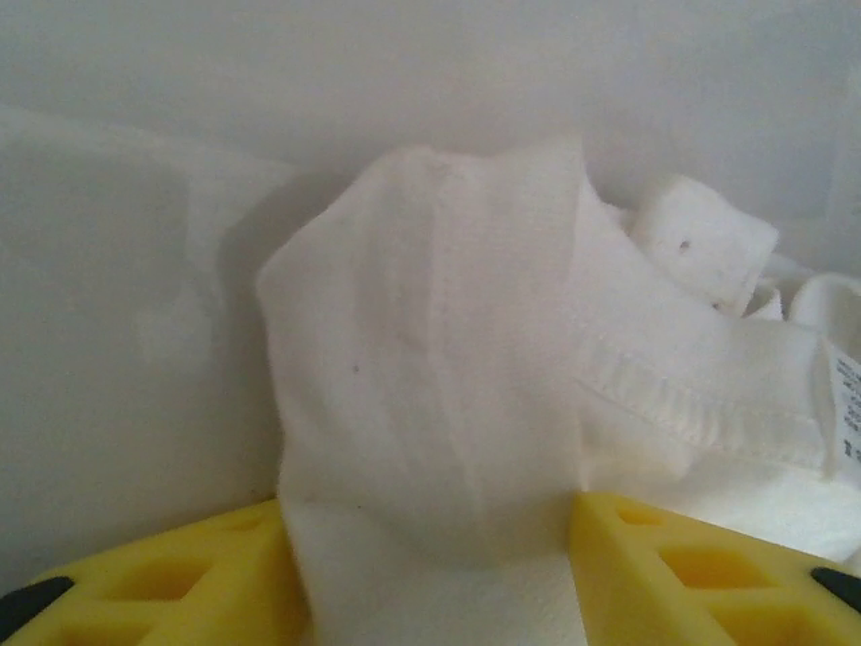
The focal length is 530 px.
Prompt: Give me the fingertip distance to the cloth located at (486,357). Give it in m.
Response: Approximately 0.033m.

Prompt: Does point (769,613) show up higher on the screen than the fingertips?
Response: No.

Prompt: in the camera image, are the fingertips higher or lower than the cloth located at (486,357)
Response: Lower.

